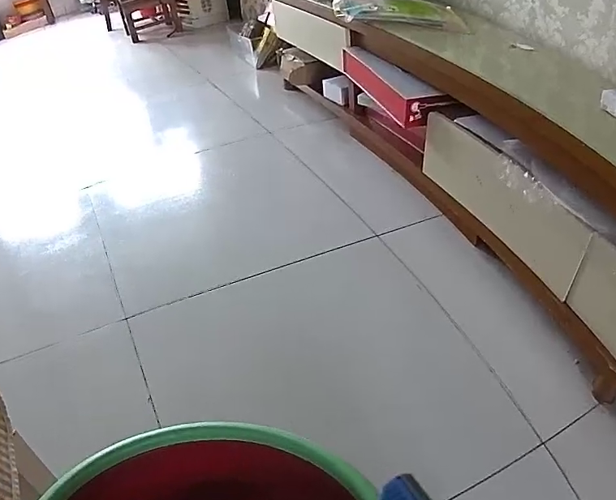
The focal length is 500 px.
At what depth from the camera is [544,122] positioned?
31.19 inches

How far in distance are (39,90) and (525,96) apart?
221.9 cm

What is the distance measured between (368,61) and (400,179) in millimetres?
325

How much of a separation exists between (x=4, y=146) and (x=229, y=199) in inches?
42.90

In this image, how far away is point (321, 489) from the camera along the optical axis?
12.04 inches

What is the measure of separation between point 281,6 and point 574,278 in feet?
4.131

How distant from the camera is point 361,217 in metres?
1.219

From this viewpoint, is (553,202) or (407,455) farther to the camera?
(553,202)

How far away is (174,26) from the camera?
8.699 ft

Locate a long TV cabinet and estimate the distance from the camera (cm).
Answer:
[588, 153], 72.6 cm

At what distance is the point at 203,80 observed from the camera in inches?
78.41

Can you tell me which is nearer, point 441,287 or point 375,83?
point 441,287

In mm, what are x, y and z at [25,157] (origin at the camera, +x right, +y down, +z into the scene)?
(-983, -371, 1575)

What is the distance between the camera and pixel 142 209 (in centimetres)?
126.6

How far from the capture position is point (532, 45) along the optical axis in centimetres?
111.7

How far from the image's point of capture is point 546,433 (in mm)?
771

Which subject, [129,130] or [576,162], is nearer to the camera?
[576,162]

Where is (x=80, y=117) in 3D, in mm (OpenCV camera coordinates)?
(-864, -561, 1800)
